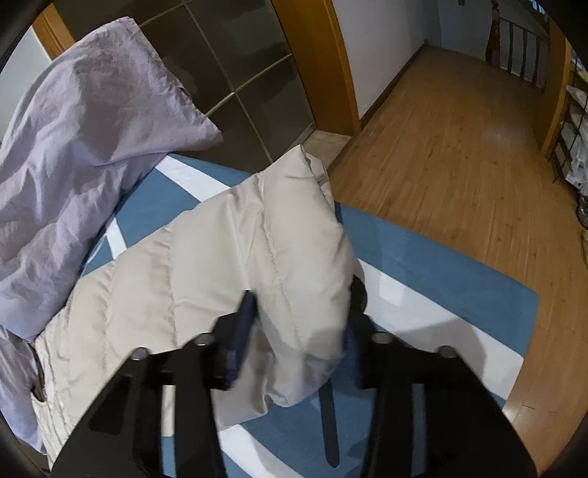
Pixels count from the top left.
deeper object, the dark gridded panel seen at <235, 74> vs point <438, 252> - The dark gridded panel seen at <235, 74>.
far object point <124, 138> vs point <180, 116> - Point <180, 116>.
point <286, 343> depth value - 9 cm.
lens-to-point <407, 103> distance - 133 cm.
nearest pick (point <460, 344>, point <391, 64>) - Point <460, 344>.
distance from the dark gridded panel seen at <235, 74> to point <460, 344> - 118 cm.
